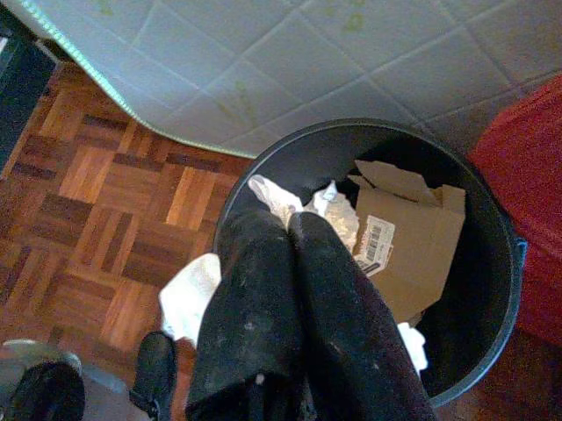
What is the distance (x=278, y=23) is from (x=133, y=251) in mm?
498

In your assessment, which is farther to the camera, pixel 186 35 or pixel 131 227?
pixel 131 227

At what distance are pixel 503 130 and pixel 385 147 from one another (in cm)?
12.4

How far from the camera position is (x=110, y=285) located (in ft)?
2.125

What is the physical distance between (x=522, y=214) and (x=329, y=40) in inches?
8.78

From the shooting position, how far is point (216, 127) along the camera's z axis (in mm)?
570

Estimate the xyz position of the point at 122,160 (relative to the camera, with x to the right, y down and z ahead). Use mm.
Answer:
(-316, -91, 715)

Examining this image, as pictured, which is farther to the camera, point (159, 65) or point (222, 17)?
point (159, 65)

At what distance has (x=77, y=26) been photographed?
0.412m

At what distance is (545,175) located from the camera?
0.769 ft

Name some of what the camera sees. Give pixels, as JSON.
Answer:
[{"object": "crumpled white paper", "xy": [268, 194]}]

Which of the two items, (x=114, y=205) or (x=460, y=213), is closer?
(x=460, y=213)

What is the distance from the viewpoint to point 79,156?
740 mm

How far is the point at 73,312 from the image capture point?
2.115 feet

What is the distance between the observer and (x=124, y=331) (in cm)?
61.8

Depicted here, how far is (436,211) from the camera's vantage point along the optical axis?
14.52 inches

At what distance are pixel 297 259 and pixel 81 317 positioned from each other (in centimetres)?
70.1

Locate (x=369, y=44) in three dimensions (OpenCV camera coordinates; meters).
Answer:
(0.082, -0.148, 0.324)
